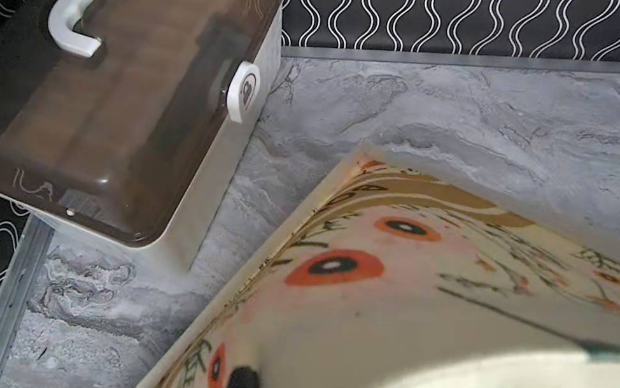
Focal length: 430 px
farther-by pixel (429, 11) vs pixel (213, 268) (centimeters):
10
nearer of the brown-lidded white box located at (116, 61) and pixel (67, 292):
brown-lidded white box located at (116, 61)
depth of pixel (245, 249) (centimeters):
47
pixel (36, 264) camera depth (centimeters):
46
